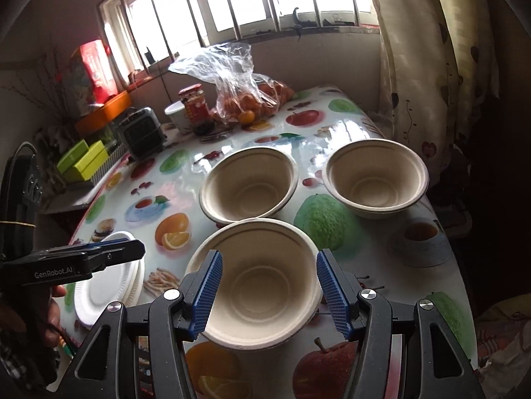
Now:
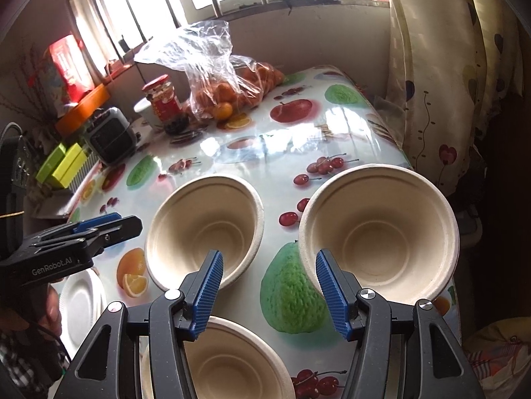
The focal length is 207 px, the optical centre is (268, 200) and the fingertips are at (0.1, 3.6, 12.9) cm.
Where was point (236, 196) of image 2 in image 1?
[273, 163]
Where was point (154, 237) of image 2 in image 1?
[206, 191]
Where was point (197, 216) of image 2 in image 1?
[238, 180]
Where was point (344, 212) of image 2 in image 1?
[349, 171]
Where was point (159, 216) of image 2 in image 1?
[208, 179]
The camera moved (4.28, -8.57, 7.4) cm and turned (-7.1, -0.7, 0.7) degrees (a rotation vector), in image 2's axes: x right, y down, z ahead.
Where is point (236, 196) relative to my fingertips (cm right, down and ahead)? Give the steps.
Match in image 1: (273, 163)
Lens distortion: small
Without the rotation = (273, 163) rotated by (7.1, 0.7, -0.7) degrees = (275, 136)
Disparity in y = 136 - 196 = -60 px
Pixels from centre = 136 - 200 = -64 px
Depth = (focal length * move down - pixels from centre * move ahead) / disparity = (207 * (-8.57) - (-64) * 7.4) / (-60) = (-1773.99 - (-473.6)) / (-60) = -1300.39 / (-60) = 21.7 cm
Right of the camera = (x - centre x) * depth / focal length = (236 - 268) * 21.7 / 207 = -3.4 cm
Down from the camera = (y - centre y) * depth / focal length = (196 - 200) * 21.7 / 207 = -0.4 cm
From the fingertips = (right, down, depth) - fingertips = (-3.4, -0.4, 21.7) - (0.1, 3.6, 12.9) = (-3.5, -4.0, 8.8) cm
Between the fingers? no
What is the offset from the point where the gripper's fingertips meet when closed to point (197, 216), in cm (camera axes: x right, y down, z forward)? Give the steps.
Match in image 1: (238, 180)
Lens distortion: small
Without the rotation = (238, 180) rotated by (7.1, 0.7, -0.7) degrees = (240, 154)
Disparity in y = 154 - 216 = -62 px
Pixels from centre = 154 - 200 = -46 px
Depth = (focal length * move down - pixels from centre * move ahead) / disparity = (207 * (-8.57) - (-46) * 7.4) / (-62) = (-1773.99 - (-340.4)) / (-62) = -1433.59 / (-62) = 23.1 cm
Right of the camera: about -8.2 cm
Down from the camera: about 1.9 cm
From the fingertips = (right, down, depth) - fingertips = (-8.2, 1.9, 23.1) - (0.1, 3.6, 12.9) = (-8.3, -1.7, 10.2) cm
Between the fingers? no
